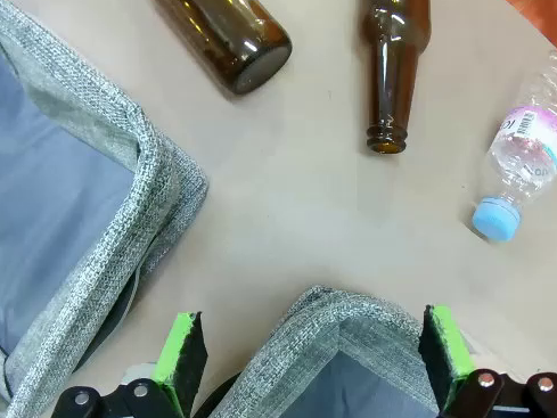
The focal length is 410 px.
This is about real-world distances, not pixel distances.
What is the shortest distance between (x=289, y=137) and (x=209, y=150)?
0.056 m

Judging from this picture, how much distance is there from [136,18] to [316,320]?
9.99 inches

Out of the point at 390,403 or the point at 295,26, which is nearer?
the point at 390,403

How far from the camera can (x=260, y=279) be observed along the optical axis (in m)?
0.264

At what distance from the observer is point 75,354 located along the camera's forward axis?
0.189m

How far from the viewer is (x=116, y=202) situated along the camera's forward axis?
0.258 m

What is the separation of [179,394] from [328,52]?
0.258 m

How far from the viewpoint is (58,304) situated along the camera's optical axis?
0.784 feet

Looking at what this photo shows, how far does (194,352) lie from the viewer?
12.6 cm

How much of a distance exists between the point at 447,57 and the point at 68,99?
278 mm

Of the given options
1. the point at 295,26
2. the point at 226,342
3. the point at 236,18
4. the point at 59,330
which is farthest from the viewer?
the point at 295,26

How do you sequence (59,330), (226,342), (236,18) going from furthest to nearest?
(226,342), (236,18), (59,330)

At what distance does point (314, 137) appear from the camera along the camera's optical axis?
11.02 inches

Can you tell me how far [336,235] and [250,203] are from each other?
61 millimetres

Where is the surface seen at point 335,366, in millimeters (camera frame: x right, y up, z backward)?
(36, -103, -254)

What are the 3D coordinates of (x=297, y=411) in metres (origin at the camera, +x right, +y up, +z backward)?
(0.011, -0.134, -0.249)

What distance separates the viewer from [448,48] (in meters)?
0.301

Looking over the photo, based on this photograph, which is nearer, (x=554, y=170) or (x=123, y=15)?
(x=554, y=170)

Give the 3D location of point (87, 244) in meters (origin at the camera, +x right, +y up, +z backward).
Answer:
(-0.127, -0.024, -0.251)

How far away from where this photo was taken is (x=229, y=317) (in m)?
0.260

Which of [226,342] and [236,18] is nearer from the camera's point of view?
[236,18]

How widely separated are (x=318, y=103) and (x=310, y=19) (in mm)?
71

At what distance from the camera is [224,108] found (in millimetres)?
277
